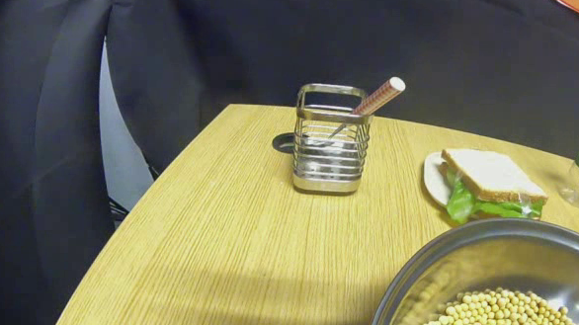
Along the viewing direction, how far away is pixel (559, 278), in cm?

16.9 cm.

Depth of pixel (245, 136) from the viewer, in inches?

17.4 in.

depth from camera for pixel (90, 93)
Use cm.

51.3 cm.

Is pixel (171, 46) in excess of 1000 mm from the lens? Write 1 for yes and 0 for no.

0

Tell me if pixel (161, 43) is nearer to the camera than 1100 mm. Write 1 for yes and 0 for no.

1

